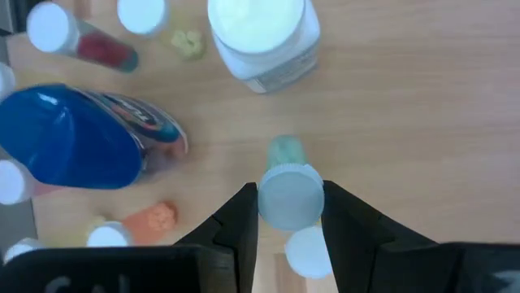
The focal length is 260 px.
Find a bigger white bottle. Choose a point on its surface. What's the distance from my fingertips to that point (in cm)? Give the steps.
Where the fingertips would meet: pixel (287, 195), depth ≈ 11.0 cm
Bigger white bottle: pixel (266, 29), depth ≈ 10.2 cm
Forward = object depth - fingertip depth = 10.2 - 11.0 = -0.8 cm
Right of the fingertips ≈ -0.9 cm
Down from the fingertips ≈ -6.5 cm
Straight-line distance = √(forward² + right² + down²) = √((-0.8)² + (-0.9)² + (-6.5)²) = 6.6 cm
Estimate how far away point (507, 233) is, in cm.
16.7
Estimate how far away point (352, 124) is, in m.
0.179
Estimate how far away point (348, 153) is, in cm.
18.1
